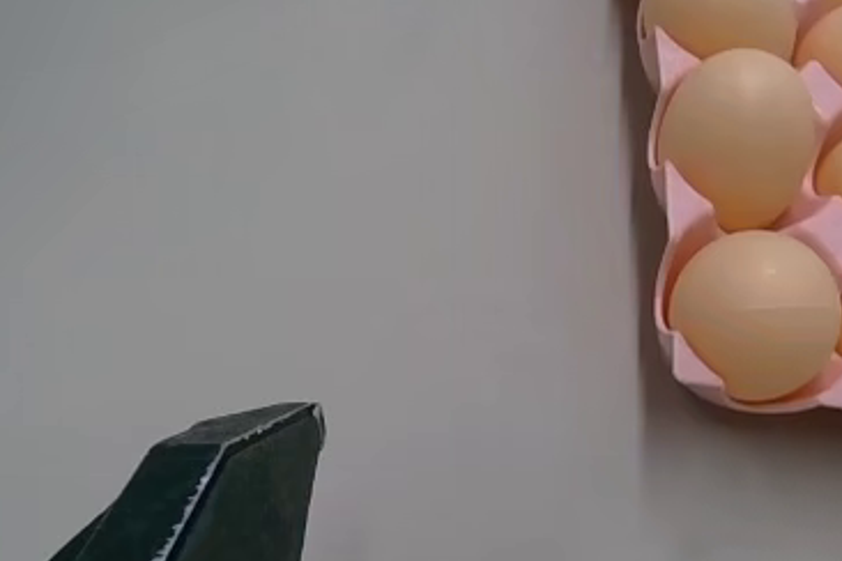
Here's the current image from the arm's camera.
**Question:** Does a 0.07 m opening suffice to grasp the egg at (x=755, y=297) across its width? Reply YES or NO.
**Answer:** YES.

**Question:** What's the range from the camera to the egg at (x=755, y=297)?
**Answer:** 7.7 in.

